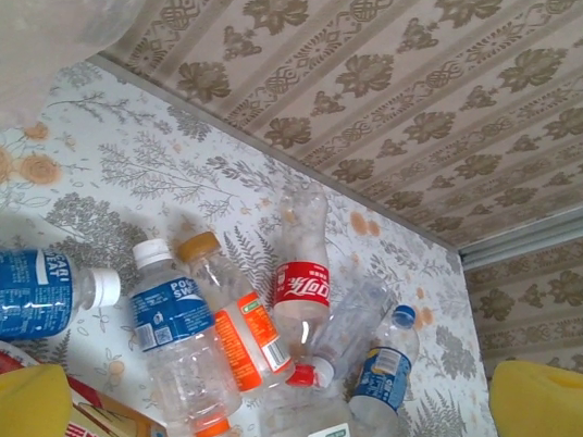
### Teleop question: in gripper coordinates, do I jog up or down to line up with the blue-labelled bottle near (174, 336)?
Down.

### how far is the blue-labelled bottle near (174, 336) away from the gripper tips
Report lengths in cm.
25.9cm.

